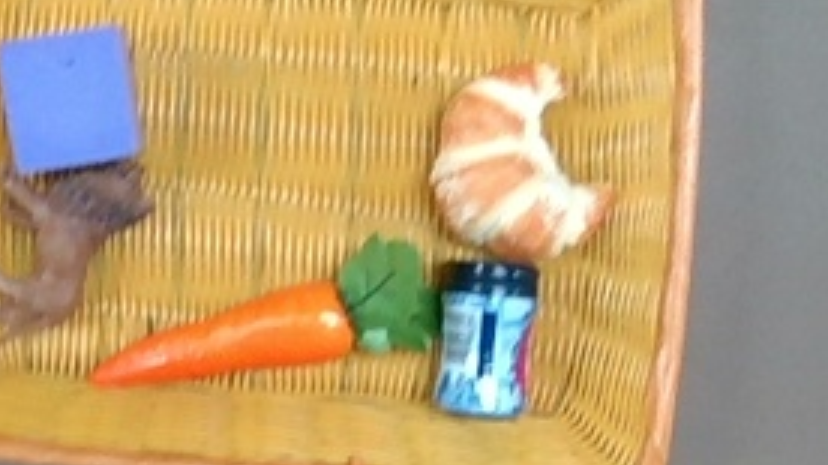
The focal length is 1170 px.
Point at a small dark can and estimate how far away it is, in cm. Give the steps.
Location: (490, 298)
Endpoints: (482, 414), (490, 261)
Apparent span = √((490 - 482)² + (414 - 261)²) = 153 px
Physical span ≈ 7.7 cm
Distance = focal length · physical span / apparent span = 1170 · 7.7 / 153 = 58.9 cm
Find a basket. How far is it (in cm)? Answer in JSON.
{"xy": [301, 16], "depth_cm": 60.3}
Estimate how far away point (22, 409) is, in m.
0.60
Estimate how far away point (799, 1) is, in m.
0.60
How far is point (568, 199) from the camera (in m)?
0.58
